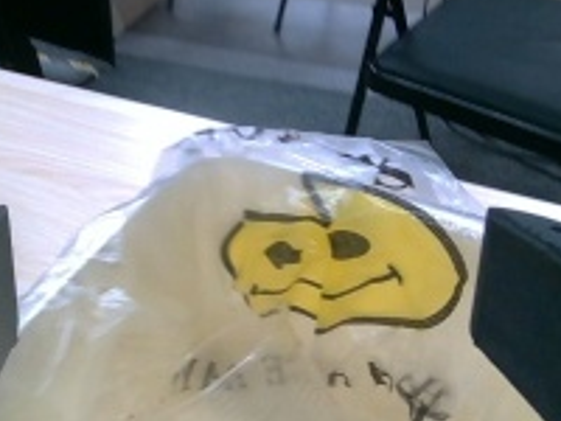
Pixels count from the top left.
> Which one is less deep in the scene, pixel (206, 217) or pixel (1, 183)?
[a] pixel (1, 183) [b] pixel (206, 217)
[b]
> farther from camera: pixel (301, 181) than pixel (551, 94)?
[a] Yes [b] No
[b]
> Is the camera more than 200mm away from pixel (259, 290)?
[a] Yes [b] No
[a]
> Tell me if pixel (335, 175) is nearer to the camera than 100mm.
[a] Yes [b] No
[b]
